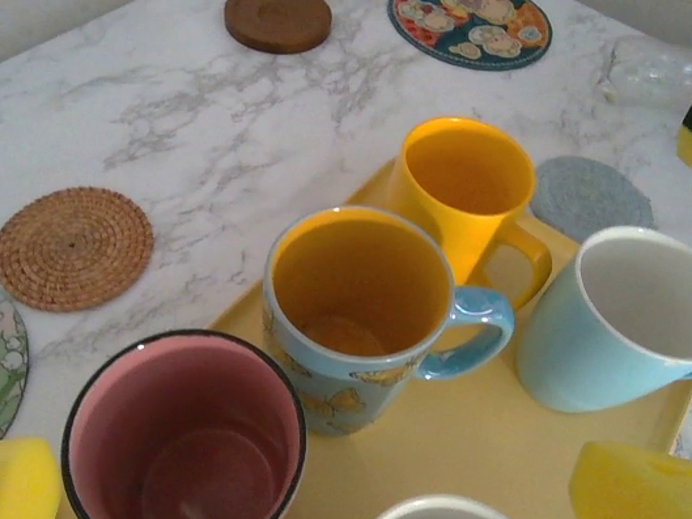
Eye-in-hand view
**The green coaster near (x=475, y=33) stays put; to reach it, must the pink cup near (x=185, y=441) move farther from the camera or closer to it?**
Farther.

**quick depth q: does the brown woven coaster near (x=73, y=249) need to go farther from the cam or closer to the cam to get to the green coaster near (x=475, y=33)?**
Farther.

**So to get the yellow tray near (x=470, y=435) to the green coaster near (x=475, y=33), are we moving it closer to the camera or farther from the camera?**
Farther.

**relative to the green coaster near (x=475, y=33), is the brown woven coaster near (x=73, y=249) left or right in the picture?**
Left.

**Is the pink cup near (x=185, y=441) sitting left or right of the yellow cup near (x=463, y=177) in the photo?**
Left.

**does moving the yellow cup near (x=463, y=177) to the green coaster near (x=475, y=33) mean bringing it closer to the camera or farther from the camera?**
Farther.

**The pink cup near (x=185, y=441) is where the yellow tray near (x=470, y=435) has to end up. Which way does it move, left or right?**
Left.

